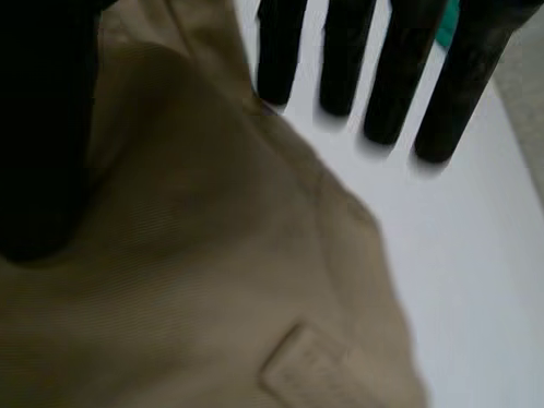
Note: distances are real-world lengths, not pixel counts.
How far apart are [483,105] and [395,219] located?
384 mm

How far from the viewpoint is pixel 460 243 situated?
1.121 ft

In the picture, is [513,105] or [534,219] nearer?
[534,219]

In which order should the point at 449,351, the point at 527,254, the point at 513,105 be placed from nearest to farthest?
the point at 449,351, the point at 527,254, the point at 513,105

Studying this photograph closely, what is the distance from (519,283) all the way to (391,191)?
188 mm

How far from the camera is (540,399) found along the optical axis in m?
0.32

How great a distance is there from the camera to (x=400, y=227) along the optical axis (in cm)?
29.1

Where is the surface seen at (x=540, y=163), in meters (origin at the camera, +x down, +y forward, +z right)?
(-0.057, 0.589, 0.370)

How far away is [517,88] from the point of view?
655mm

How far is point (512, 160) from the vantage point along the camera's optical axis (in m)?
0.57

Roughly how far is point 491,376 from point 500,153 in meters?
0.34

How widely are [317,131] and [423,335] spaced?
142mm

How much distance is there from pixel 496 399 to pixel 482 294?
0.08m

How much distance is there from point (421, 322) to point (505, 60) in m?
0.59

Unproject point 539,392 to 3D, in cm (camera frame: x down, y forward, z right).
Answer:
(14.6, 32.5, 20.7)

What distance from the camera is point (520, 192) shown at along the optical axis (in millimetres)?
527

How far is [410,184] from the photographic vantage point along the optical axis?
0.33m

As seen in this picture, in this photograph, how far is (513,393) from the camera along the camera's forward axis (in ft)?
0.98

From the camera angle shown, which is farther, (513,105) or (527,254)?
(513,105)

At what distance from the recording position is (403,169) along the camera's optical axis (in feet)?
1.09

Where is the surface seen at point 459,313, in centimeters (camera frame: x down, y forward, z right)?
(7.6, 29.3, 12.9)

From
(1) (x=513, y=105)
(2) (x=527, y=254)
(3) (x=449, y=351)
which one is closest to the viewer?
(3) (x=449, y=351)
